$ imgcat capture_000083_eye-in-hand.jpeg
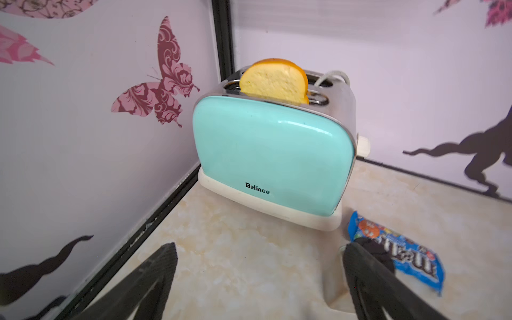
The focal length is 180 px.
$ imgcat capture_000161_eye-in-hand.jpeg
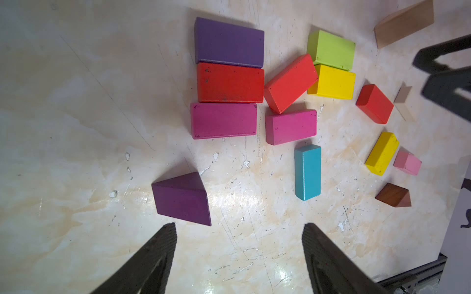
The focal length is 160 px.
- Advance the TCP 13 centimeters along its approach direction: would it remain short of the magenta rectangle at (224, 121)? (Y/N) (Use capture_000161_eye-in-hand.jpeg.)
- N.
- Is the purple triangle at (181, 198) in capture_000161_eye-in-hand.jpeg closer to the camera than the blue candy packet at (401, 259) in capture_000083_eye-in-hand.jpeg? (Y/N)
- Y.
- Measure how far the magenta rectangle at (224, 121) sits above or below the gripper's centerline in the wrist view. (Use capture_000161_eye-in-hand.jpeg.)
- 3.7 centimeters up.
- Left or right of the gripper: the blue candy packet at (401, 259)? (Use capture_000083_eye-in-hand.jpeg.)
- Right.
